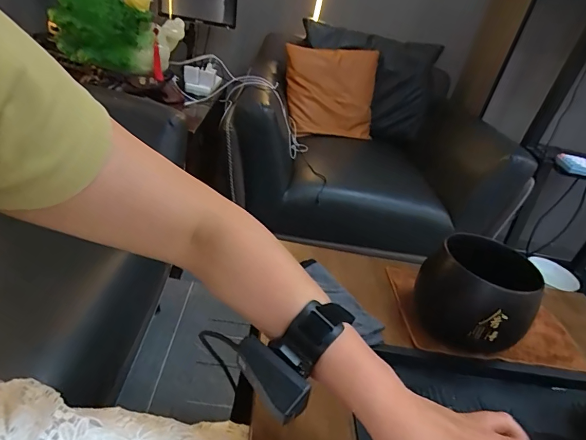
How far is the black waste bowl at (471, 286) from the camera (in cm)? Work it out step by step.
Edge pixels: (414, 293), (543, 293)
Actual size ~ 17.9 cm
Size in pixels = 543 - 414 = 129 px
Focal length ~ 390 px
Distance = focal length * actual size / size in pixels = 390 * 17.9 / 129 = 54.1 cm
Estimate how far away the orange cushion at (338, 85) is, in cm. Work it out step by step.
Edge pixels: (333, 49), (333, 136)
Actual size ~ 36.8 cm
Size in pixels = 136 - 49 = 87 px
Distance = focal length * actual size / size in pixels = 390 * 36.8 / 87 = 165.0 cm
